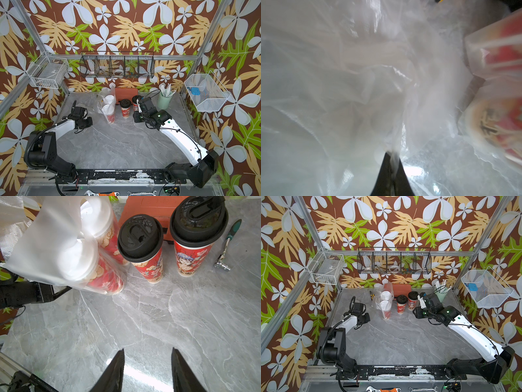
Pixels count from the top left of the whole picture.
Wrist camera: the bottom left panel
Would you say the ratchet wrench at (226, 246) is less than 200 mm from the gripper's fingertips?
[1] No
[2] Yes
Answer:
1
